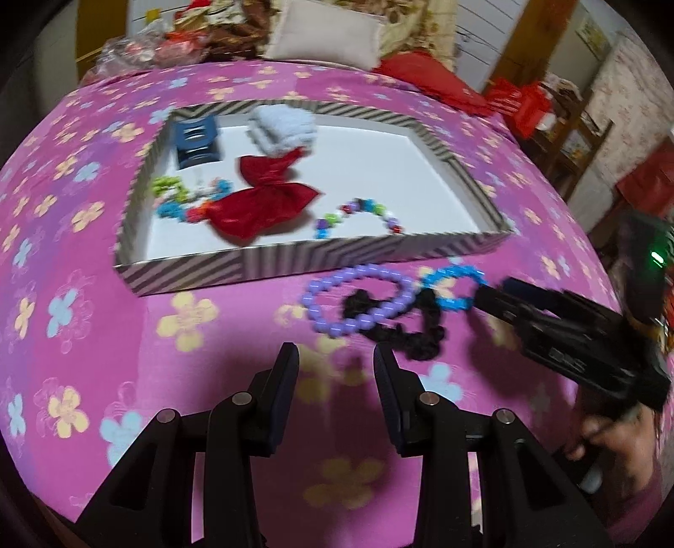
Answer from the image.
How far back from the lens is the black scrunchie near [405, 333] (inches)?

6.1 inches.

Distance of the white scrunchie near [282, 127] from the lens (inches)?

8.0 inches.

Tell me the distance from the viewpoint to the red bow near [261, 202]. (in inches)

6.7 inches.

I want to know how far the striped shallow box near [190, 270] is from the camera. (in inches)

5.1 inches.

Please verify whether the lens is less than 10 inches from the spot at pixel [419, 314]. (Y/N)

Y.

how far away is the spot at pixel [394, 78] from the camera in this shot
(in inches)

23.9 inches.

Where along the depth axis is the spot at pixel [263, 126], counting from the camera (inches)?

8.6 inches.

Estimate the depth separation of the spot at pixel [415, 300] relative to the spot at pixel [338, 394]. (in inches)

1.2 inches.

